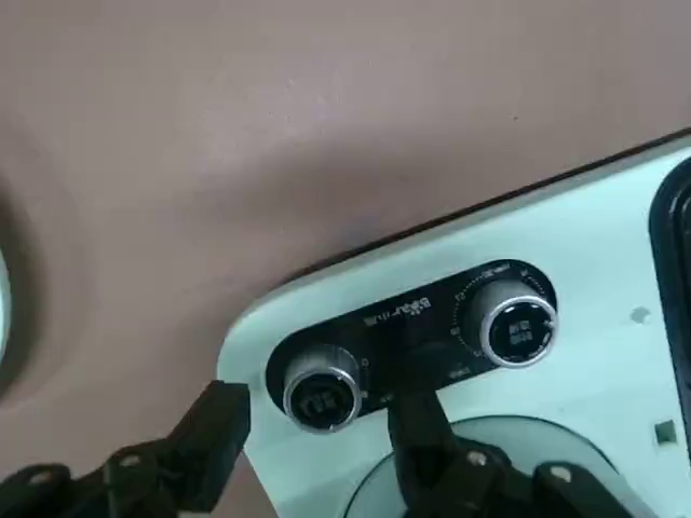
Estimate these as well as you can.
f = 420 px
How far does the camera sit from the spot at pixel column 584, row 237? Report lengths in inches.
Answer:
The range from the camera to the spot at pixel column 584, row 237 is 7.0 in.
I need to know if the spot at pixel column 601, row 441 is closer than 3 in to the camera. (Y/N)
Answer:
N.
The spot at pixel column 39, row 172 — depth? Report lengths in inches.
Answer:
The spot at pixel column 39, row 172 appears at a camera distance of 8.5 in.
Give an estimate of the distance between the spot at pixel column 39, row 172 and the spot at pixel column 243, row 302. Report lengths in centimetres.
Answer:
Between the spot at pixel column 39, row 172 and the spot at pixel column 243, row 302, the distance is 12.5 cm.
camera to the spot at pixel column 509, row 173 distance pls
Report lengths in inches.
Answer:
In camera coordinates, the spot at pixel column 509, row 173 has a depth of 8.8 in.
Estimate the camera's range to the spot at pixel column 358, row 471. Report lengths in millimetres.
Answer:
The range from the camera to the spot at pixel column 358, row 471 is 204 mm.
